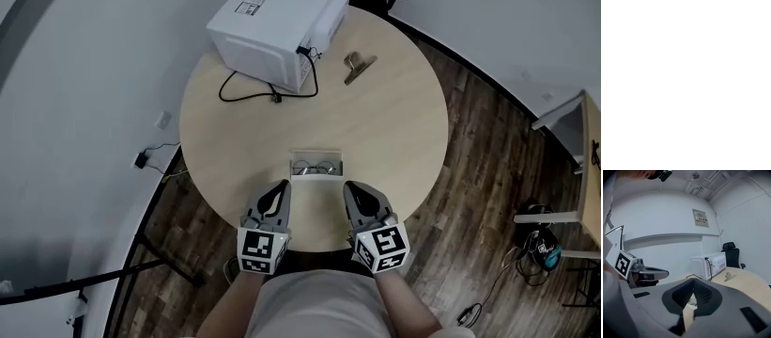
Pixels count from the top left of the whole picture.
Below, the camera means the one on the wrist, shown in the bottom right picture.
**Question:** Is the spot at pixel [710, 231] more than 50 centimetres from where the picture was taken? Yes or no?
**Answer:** Yes

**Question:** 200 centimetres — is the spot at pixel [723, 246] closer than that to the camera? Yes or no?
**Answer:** Yes

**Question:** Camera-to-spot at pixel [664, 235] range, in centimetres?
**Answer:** 91.3

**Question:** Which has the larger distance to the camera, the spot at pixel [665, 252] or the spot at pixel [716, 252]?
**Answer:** spot at pixel [716, 252]

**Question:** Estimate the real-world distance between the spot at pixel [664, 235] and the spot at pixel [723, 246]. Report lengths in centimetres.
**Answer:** 147.4

